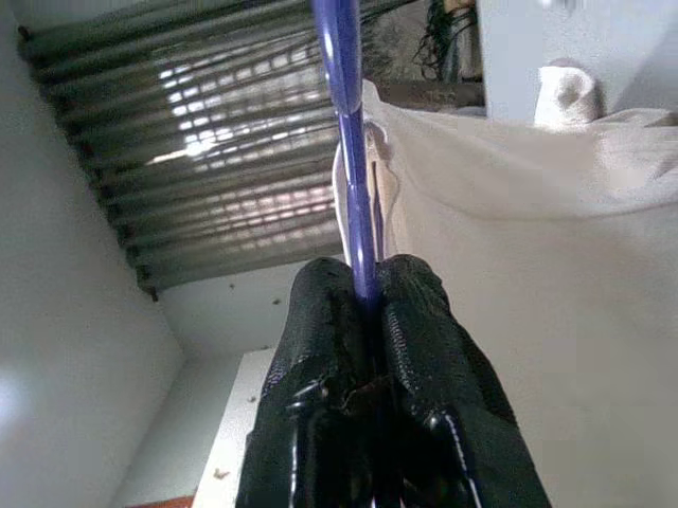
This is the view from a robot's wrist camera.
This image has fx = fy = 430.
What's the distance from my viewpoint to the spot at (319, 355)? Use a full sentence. Relative to the camera, the spot at (319, 355) sits at a depth of 6.2 centimetres.
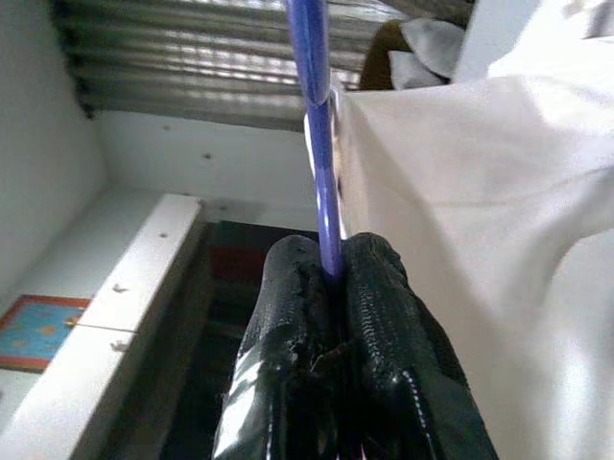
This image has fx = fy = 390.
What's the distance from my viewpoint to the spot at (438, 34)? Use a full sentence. Relative to the camera, the spot at (438, 34) sits at a depth of 111.6 centimetres.
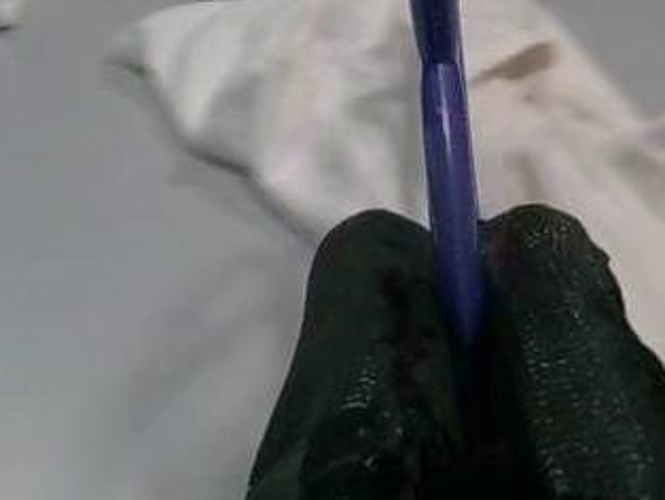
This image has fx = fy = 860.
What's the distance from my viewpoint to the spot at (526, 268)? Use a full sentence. Relative to the camera, the spot at (526, 268) sits at a depth of 7.6 centimetres.
